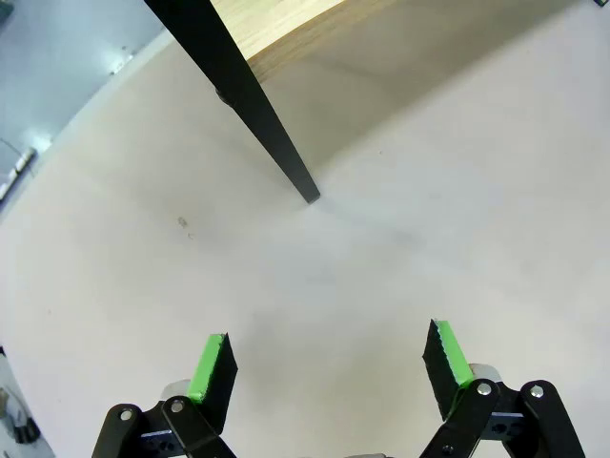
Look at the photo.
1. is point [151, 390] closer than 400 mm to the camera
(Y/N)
Y
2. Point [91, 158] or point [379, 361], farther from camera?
point [91, 158]
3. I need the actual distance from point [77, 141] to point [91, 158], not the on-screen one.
roughly 34 mm
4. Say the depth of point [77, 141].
roughly 289 mm
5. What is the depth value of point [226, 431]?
roughly 233 mm
